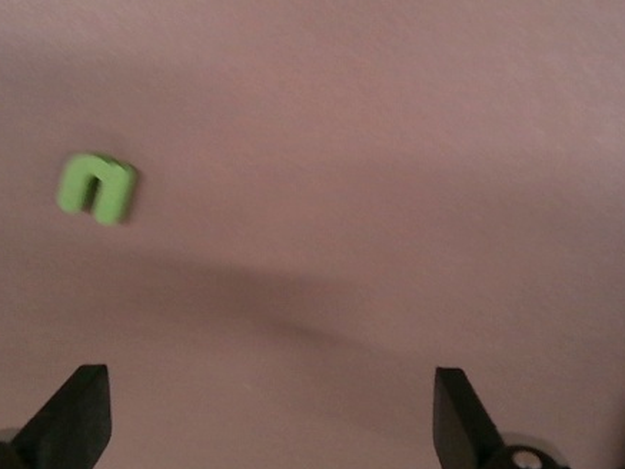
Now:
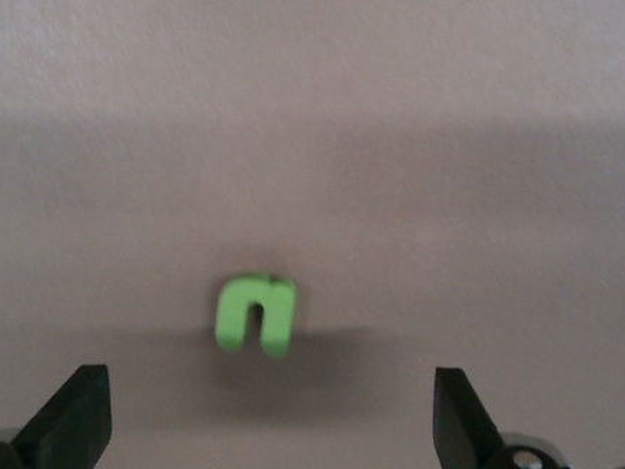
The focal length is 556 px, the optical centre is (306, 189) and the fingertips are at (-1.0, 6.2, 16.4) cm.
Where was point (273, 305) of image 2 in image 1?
[110, 181]
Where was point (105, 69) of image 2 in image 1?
out of view
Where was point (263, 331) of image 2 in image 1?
[98, 200]
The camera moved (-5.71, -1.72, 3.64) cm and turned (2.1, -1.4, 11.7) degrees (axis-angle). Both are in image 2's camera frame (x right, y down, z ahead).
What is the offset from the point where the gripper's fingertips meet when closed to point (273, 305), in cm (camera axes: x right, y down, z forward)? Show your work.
Match in image 1: (110, 181)
Lens distortion: small
Corrected for the turn = (110, 181) rotated by (-2.1, 1.4, -11.7) degrees = (129, 239)
Disparity in x = 129 − 273 = -144 px
Pixels from centre = 129 − 306 = -177 px
Depth = (focal length × move right − pixels from centre × move ahead) / disparity = (556 × (-5.71) − (-177) × 3.64) / (-144) = (-3174.76 − (-644.28)) / (-144) = -2530.48 / (-144) = 17.6 cm
Right of the camera = (x − centre x) × depth / focal length = (273 − 306) × 17.6 / 556 = -1.0 cm
Down from the camera = (y − centre y) × depth / focal length = (305 − 189) × 17.6 / 556 = 3.7 cm
From the fingertips = (right, down, depth) − fingertips = (-1.0, 3.7, 17.6) − (-1.0, 6.2, 16.4) = (0.0, -2.5, 1.2) cm
Is that point where the fingertips would close? no
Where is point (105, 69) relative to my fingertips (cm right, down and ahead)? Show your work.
Match in image 1: out of view, so can't triangulate
Depth ≈ 17.1 cm
Right of the camera = (x − centre x) × depth / focal length = (105 − 306) × 17.1 / 556 = -6.2 cm
Down from the camera = (y − centre y) × depth / focal length = (69 − 189) × 17.1 / 556 = -3.7 cm
From the fingertips = (right, down, depth) − fingertips = (-6.2, -3.7, 17.1) − (-1.0, 6.2, 16.4) = (-5.2, -9.9, 0.7) cm
Is that point where the fingertips would close? no
